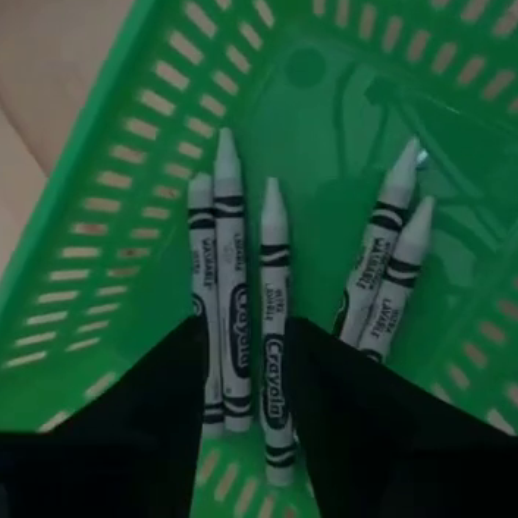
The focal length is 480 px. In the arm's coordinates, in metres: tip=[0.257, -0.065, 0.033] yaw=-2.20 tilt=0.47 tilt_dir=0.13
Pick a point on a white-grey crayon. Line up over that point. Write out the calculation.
White-grey crayon: pixel (276, 245)
Going straight down, the gripper lands at: (277, 320)
Gap right in the image ≈ 0.000 m
Gap up in the image ≈ 0.022 m
Image right, in the arm's axes = (cos(yaw), sin(yaw)) = (cos(-2.20), sin(-2.20)) = (-0.589, -0.808)
Image up, in the arm's axes = (-sin(yaw), cos(yaw)) = (0.808, -0.589)
Move = gap right · image right + gap up · image up = 0.000 · (-0.589, -0.808) + 0.022 · (0.808, -0.589) = (0.018, -0.013) m
Target = tip + move = (0.257, -0.065) + (0.018, -0.013) = (0.275, -0.078) m
Distance to move = √(0.018² + (-0.013)²) = 0.022 m
Lined up before moving (within 0.02 m)? 0.022 ≥ 0.02, so no
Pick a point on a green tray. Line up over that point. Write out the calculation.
Green tray: pixel (514, 75)
Going straight down, the gripper lands at: (277, 320)
Gap right in the image ≈ 0.061 m
Gap up in the image ≈ 0.066 m
Image right, in the arm's axes = (cos(yaw), sin(yaw)) = (cos(-2.20), sin(-2.20)) = (-0.589, -0.808)
Image up, in the arm's axes = (-sin(yaw), cos(yaw)) = (0.808, -0.589)
Move = gap right · image right + gap up · image up = 0.061 · (-0.589, -0.808) + 0.066 · (0.808, -0.589) = (0.017, -0.088) m
Target = tip + move = (0.257, -0.065) + (0.017, -0.088) = (0.274, -0.153) m
Distance to move = √(0.017² + (-0.088)²) = 0.090 m
Lined up before moving (within 0.02 m)? 0.090 ≥ 0.02, so no
